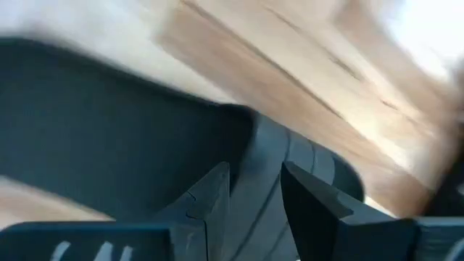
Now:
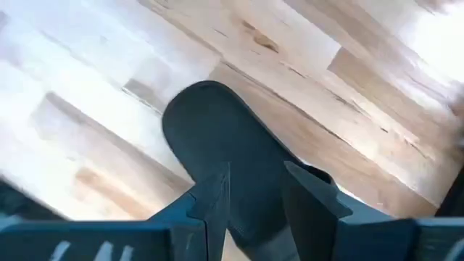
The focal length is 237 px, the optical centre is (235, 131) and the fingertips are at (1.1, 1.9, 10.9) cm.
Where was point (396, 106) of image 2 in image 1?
[400, 74]
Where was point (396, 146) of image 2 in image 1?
[394, 121]
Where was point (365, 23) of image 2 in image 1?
out of view
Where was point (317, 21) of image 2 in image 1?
out of view
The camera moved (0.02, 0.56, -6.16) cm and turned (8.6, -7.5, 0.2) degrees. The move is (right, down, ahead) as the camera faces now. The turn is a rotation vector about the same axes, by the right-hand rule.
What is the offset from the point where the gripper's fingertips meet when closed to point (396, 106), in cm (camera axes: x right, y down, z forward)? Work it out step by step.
In image 1: (400, 74)
Lens distortion: small
With the camera's turn undone = (400, 74) rotated by (-8.6, 7.5, -0.2) degrees = (445, 106)
Shift in x = 445 - 396 = 49 px
Pixels from centre = 445 - 235 = 210 px
Depth = (focal length · move right - pixels from centre · move ahead) / shift = (237 · 0.02 - 210 · (-6.16)) / 49 = (4.74 - (-1293.6)) / 49 = 1298.34 / 49 = 26.5 cm
Right of the camera ≈ 18.2 cm
Down from the camera ≈ -2.8 cm
Offset = (right, down, depth) - fingertips = (18.2, -2.8, 26.5) - (1.1, 1.9, 10.9) = (17.1, -4.7, 15.6) cm
If I closed now, would that point be between the fingertips? no
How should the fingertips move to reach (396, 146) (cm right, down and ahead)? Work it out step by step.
In image 1: (394, 121)
Lens distortion: small
With the camera's turn undone = (394, 121) rotated by (-8.6, 7.5, -0.2) degrees = (445, 157)
Shift in x = 445 - 396 = 49 px
Pixels from centre = 445 - 235 = 210 px
Depth = (focal length · move right - pixels from centre · move ahead) / shift = (237 · 0.02 - 210 · (-6.16)) / 49 = (4.74 - (-1293.6)) / 49 = 1298.34 / 49 = 26.5 cm
Right of the camera = (x - centre x) · depth / focal length = (396 - 235) · 26.5 / 237 = 18.0 cm
Down from the camera = (y - centre y) · depth / focal length = (146 - 131) · 26.5 / 237 = 1.7 cm
Offset = (right, down, depth) - fingertips = (18.0, 1.7, 26.5) - (1.1, 1.9, 10.9) = (16.9, -0.2, 15.6) cm
If I closed now, would that point be between the fingertips? no
